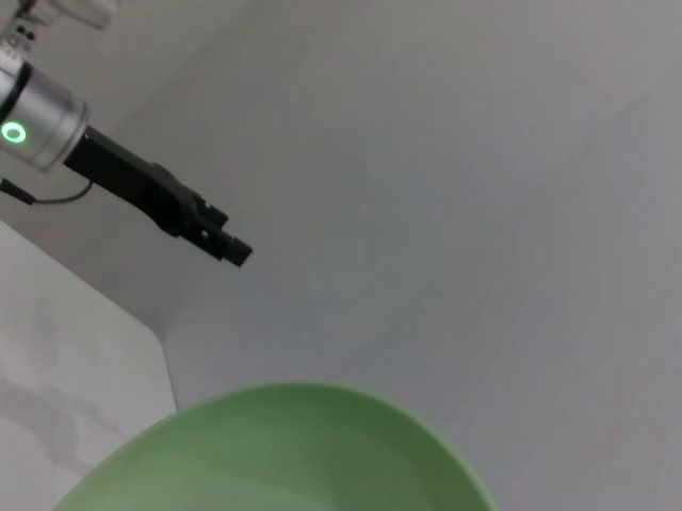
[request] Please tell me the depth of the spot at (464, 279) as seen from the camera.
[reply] 67.3cm.
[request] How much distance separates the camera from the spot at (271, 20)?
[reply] 113.6cm.
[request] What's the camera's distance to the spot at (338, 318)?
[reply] 73.8cm.
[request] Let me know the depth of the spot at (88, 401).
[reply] 66.3cm.
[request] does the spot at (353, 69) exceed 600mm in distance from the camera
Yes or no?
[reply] Yes.
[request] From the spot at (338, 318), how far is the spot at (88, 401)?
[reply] 27.4cm.
